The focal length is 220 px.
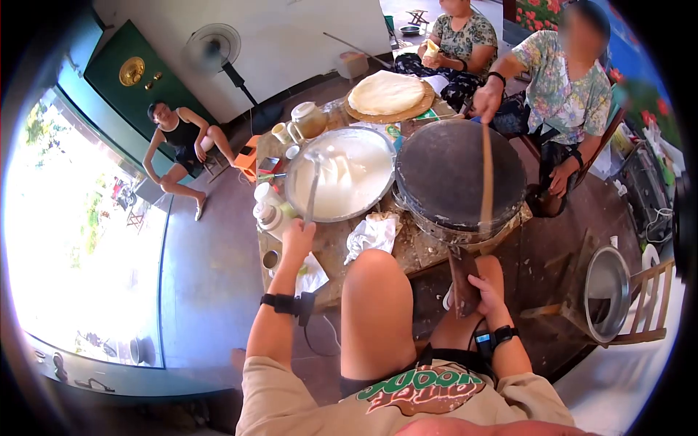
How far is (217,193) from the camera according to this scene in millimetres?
1925

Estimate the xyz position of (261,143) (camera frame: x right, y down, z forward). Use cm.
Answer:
(-48.6, -45.4, 107.7)

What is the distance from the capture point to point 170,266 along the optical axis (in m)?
1.861

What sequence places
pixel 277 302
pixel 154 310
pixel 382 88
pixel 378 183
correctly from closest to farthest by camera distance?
1. pixel 277 302
2. pixel 378 183
3. pixel 382 88
4. pixel 154 310

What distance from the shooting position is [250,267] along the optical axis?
1.706 m

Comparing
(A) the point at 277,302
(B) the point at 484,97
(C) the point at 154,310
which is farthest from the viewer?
(C) the point at 154,310

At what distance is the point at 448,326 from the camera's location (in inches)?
19.40

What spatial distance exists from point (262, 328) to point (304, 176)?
1.839 feet

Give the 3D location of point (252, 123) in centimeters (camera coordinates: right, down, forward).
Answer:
(-105.9, -110.7, 203.8)

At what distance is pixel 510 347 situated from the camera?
0.329 metres

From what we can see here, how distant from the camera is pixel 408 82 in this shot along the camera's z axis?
90.2 cm

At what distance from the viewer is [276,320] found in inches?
14.12

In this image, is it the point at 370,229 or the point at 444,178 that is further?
the point at 370,229

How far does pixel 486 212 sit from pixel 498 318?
9.79 inches

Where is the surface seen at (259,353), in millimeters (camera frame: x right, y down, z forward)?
(-162, 223, 327)

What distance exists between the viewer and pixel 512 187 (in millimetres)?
480

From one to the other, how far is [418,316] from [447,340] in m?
0.453

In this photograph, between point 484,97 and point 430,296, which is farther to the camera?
point 430,296

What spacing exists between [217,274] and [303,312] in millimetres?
1695

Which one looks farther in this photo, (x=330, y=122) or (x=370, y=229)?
(x=330, y=122)

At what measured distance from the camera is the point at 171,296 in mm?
1712

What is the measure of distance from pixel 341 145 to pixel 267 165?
0.401m

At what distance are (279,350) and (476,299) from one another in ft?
1.431
